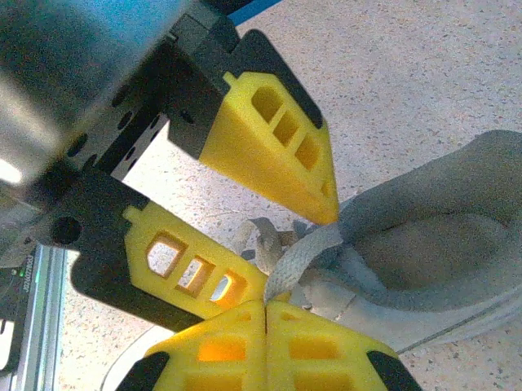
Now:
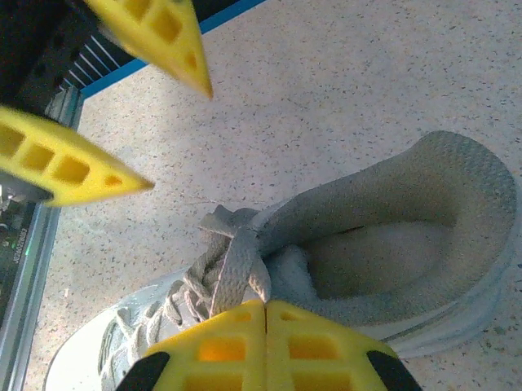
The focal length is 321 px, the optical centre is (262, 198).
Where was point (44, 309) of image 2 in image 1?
[67, 336]
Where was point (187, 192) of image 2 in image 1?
[207, 205]
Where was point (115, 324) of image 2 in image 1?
hidden
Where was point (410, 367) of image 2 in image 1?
[458, 349]
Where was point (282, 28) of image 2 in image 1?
[279, 40]
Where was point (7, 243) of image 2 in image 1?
[15, 272]
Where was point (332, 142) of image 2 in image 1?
[348, 146]
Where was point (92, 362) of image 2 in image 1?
hidden
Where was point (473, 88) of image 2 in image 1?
[474, 89]
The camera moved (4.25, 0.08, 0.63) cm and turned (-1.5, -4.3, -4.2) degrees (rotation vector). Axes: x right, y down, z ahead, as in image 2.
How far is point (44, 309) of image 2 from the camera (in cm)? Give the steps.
Match in image 1: (67, 336)
Lens distortion: small
Corrected for the turn = (67, 336) rotated by (1.5, 4.3, 4.2) degrees = (92, 308)
Shift in x = 92 - 44 = 48 px
Pixels from centre = 92 - 262 = -170 px
Depth = (focal length * move right - pixels from centre * move ahead) / shift = (321 * 4.25 - (-170) * 0.63) / 48 = (1364.25 - (-107.1)) / 48 = 1471.35 / 48 = 30.7 cm
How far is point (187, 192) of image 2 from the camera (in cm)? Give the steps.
Match in image 1: (207, 205)
Lens distortion: small
Corrected for the turn = (207, 205) rotated by (1.5, 4.3, 4.2) degrees = (231, 193)
Shift in x = 231 - 187 = 44 px
Pixels from centre = 231 - 262 = -31 px
Depth = (focal length * move right - pixels from centre * move ahead) / shift = (321 * 4.25 - (-31) * 0.63) / 44 = (1364.25 - (-19.53)) / 44 = 1383.78 / 44 = 31.4 cm
